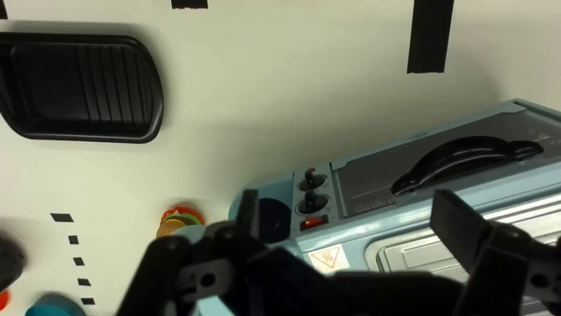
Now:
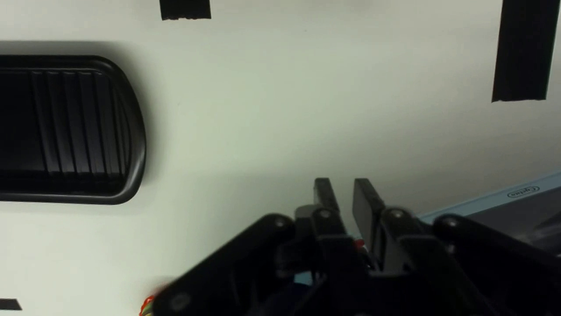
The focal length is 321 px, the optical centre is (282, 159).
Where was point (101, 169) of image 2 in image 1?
[129, 118]
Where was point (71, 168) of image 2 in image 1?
[107, 117]
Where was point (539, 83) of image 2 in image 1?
[439, 60]
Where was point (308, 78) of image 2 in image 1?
[278, 54]
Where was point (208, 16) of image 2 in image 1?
[206, 7]
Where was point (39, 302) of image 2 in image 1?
[85, 216]
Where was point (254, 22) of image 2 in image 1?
[240, 12]
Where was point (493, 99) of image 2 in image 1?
[408, 71]
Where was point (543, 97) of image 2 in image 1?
[442, 71]
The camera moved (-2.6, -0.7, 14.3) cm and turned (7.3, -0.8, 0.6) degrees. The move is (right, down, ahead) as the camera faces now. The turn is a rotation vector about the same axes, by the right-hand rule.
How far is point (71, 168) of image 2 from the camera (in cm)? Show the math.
Match in image 1: (107, 117)
Lens distortion: small
Without the rotation = (107, 117) rotated by (-7.3, 0.8, -0.6) degrees = (114, 160)
Shift in x = 114 - 71 = 43 px
Pixels from centre = 114 - 282 = -168 px
Depth = (focal length * move right - pixels from centre * move ahead) / shift = (321 * (-2.6) - (-168) * 14.3) / 43 = (-834.6 - (-2402.4)) / 43 = 1567.8 / 43 = 36.5 cm
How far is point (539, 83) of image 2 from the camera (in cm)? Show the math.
Match in image 1: (439, 60)
Lens distortion: small
Without the rotation = (439, 60) rotated by (-7.3, 0.8, -0.6) degrees = (439, 101)
Shift in x = 439 - 539 = -100 px
Pixels from centre = 439 - 282 = 157 px
Depth = (focal length * move right - pixels from centre * move ahead) / shift = (321 * (-2.6) - 157 * 14.3) / (-100) = (-834.6 - 2245.1) / (-100) = -3079.7 / (-100) = 30.8 cm
